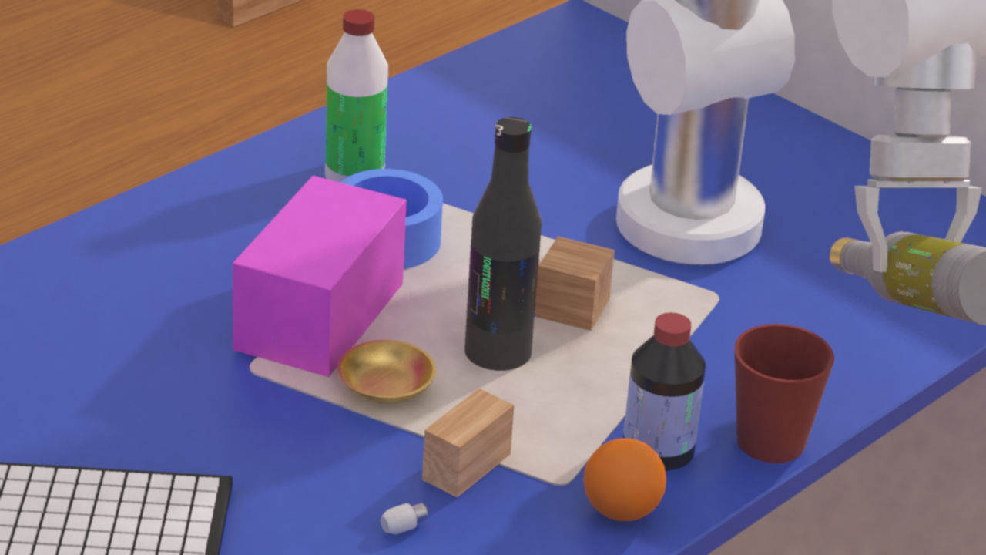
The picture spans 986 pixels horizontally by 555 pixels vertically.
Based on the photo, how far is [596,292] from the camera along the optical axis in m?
2.13

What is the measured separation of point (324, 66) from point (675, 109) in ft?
6.68

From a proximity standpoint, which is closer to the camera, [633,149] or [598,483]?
[598,483]

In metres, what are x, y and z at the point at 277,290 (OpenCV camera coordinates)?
(-0.185, 0.012, 2.036)

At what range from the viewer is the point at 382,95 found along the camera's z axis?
228.6 cm

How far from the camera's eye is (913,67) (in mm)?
1917

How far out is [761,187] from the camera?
2374 millimetres

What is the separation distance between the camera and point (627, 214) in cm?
226.0

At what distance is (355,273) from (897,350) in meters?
0.50

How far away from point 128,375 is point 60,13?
2.30 m

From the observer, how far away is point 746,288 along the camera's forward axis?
2.22 metres

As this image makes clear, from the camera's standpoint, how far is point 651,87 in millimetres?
2190

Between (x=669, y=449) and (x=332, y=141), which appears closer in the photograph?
(x=669, y=449)

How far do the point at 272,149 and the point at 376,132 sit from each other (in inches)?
5.35

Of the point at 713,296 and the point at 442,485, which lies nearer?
the point at 442,485

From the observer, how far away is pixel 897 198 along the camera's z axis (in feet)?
7.78

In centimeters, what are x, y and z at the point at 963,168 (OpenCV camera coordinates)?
(38.7, -9.0, 195.6)

